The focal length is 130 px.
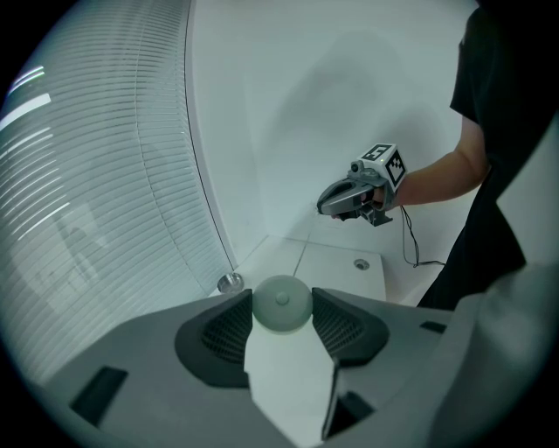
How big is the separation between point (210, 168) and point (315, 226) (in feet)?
1.698

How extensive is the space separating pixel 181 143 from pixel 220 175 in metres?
0.177

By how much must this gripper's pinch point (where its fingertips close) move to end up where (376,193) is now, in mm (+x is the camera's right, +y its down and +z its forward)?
(177, -112, 103)

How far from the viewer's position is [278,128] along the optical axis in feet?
1.637

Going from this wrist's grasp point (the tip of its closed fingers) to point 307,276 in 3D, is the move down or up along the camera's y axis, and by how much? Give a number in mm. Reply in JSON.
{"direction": "down", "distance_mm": 154}

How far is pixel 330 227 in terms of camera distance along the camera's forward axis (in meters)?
0.598

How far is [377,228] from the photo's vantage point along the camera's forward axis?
491mm

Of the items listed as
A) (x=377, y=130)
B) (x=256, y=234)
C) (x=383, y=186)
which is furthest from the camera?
(x=256, y=234)

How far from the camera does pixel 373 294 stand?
14.46 inches

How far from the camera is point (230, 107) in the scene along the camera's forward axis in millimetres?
412

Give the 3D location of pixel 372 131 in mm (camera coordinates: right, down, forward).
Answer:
(331, -332, 352)

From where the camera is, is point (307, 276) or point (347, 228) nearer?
point (307, 276)

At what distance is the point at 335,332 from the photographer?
0.064 meters

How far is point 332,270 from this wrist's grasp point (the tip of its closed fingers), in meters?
0.462

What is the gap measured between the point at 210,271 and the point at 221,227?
0.199 m

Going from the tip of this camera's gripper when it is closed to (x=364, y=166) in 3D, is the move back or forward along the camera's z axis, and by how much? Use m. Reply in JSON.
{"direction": "forward", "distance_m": 0.125}

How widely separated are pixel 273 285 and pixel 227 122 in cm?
59.5

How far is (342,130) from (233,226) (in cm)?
57.8

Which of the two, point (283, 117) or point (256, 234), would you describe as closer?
point (283, 117)

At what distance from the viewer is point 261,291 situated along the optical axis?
100 mm

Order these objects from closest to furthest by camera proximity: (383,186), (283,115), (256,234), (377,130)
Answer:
(383,186), (377,130), (283,115), (256,234)

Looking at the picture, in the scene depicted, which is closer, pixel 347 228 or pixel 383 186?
pixel 383 186

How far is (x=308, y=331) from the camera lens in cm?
31.7

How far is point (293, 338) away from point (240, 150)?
0.711 metres

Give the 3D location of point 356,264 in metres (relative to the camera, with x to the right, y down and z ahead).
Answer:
(0.328, 0.170, 0.500)

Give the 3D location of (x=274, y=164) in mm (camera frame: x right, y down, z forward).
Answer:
(-24, -286, 586)

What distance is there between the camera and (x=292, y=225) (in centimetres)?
69.9
